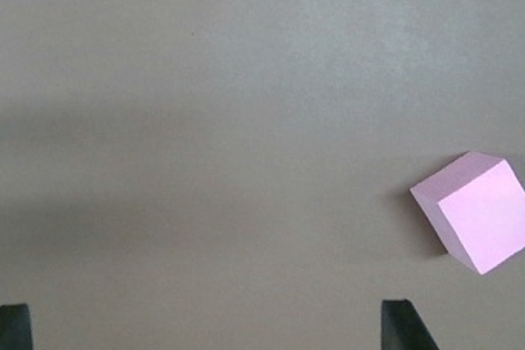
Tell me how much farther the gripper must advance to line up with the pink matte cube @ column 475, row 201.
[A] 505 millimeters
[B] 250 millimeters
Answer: B
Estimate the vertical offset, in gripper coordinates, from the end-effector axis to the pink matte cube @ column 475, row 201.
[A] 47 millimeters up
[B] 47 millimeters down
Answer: B
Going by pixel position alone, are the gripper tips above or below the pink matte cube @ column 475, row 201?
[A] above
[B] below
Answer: B
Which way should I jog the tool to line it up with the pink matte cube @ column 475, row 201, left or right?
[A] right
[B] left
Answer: A
